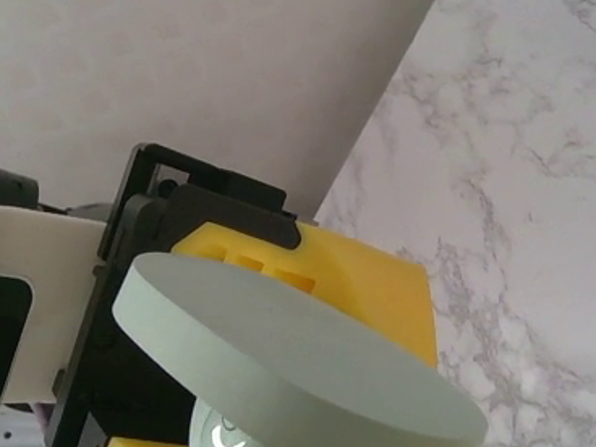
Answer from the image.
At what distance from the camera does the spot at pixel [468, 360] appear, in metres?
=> Around 0.495 m
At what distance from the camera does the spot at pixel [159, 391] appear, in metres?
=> Around 0.167 m
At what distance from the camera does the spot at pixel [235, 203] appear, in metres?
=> Around 0.138 m
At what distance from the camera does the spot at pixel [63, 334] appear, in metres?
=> Around 0.171 m
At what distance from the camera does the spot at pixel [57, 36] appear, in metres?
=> Around 0.617 m
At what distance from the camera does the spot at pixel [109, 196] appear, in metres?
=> Around 0.722 m
